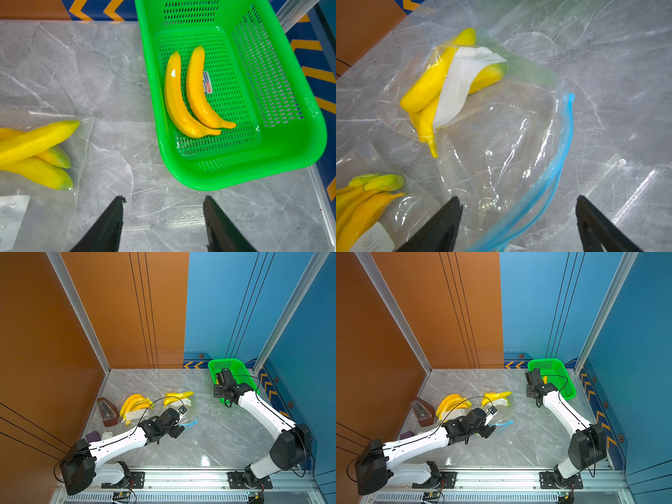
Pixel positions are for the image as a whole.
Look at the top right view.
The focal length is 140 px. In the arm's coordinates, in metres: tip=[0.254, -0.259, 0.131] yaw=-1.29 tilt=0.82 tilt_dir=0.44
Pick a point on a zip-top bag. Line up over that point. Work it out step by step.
Zip-top bag: pixel (496, 152)
Spot straight below the gripper: (533, 189)
Error right in the picture ≈ -0.059 m
Error up in the picture ≈ 0.049 m
Picture right, in the arm's axes = (cos(yaw), sin(yaw)) = (cos(-1.29), sin(-1.29)) = (0.277, -0.961)
Picture up, in the arm's axes = (-sin(yaw), cos(yaw)) = (0.961, 0.277)
Move = error right × picture right + error up × picture up = -0.059 × (0.277, -0.961) + 0.049 × (0.961, 0.277) = (0.031, 0.070) m
New position = tip + move = (0.254, -0.259) + (0.031, 0.070) = (0.285, -0.189) m
Length of the move = √(0.031² + 0.070²) = 0.077 m
Lined up before moving (within 0.02 m)? 0.077 ≥ 0.02, so no
